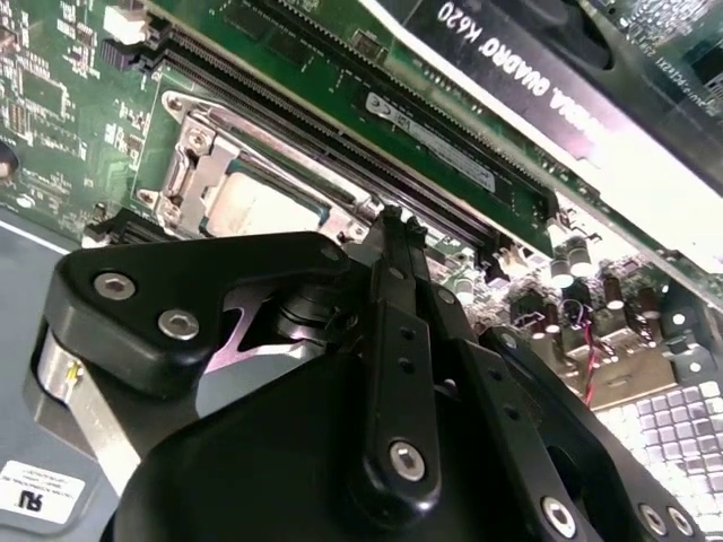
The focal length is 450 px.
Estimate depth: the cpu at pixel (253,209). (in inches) 7.0 inches.
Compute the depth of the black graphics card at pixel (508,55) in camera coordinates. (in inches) 2.4 inches.
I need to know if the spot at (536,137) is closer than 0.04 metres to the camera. No.
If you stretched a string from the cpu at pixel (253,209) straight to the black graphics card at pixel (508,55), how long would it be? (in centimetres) 13.4 centimetres.
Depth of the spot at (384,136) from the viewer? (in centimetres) 12.2 centimetres.
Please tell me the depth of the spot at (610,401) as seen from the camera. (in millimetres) 192 millimetres.
